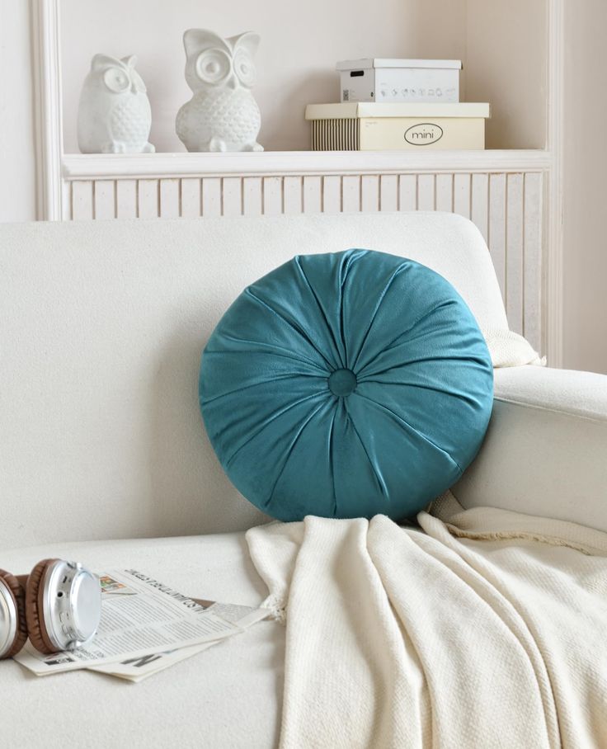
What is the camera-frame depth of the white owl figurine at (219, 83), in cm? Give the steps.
Edges: (208, 30), (208, 152)
Actual size parallel to the image plane ≈ 20.6 cm
Apparent size = 152 - 30 = 122 px
Focal length ≈ 2010 px
Depth = focal length × actual size / apparent size = 2010 × 20.6 / 122 = 339.4 cm
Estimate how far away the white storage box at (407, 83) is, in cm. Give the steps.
Edges: (339, 79), (460, 81)
Actual size parallel to the image plane ≈ 21.4 cm
Apparent size = √((460 - 339)² + (81 - 79)²) = 121 px
Depth = focal length × actual size / apparent size = 2010 × 21.4 / 121 = 355.5 cm
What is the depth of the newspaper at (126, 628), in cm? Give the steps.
Edges: (14, 659), (213, 611)
Actual size parallel to the image plane ≈ 22.3 cm
Apparent size = √((213 - 14)² + (659 - 611)²) = 205 px
Depth = focal length × actual size / apparent size = 2010 × 22.3 / 205 = 218.6 cm
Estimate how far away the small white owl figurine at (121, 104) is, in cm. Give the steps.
Edges: (115, 58), (115, 153)
Actual size parallel to the image plane ≈ 15.9 cm
Apparent size = 153 - 58 = 95 px
Depth = focal length × actual size / apparent size = 2010 × 15.9 / 95 = 336.4 cm
